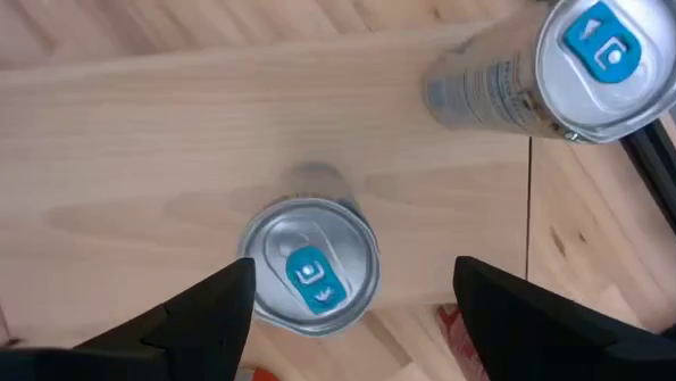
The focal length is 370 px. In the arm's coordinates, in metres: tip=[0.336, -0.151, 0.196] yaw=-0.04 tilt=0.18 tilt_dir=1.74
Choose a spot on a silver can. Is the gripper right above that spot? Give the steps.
Silver can: at (308, 240)
Where the gripper would land: (355, 246)
Offset right in the picture: about -0.017 m
Offset up in the picture: about 0.002 m
Picture right, in the arm's axes = (cos(yaw), sin(yaw)) = (cos(-0.04), sin(-0.04)) = (0.999, -0.040)
Picture up, in the arm's axes = (-sin(yaw), cos(yaw)) = (0.040, 0.999)
Move = offset right * picture right + offset up * picture up = -0.017 * (0.999, -0.040) + 0.002 * (0.040, 0.999) = (-0.017, 0.003) m
Target = tip + move = (0.336, -0.151) + (-0.017, 0.003) = (0.319, -0.148) m
Length of the move = sqrt((-0.017)^2 + 0.003^2) = 0.017 m
Lined up (within 0.02 m)? 0.017 < 0.02, so yes
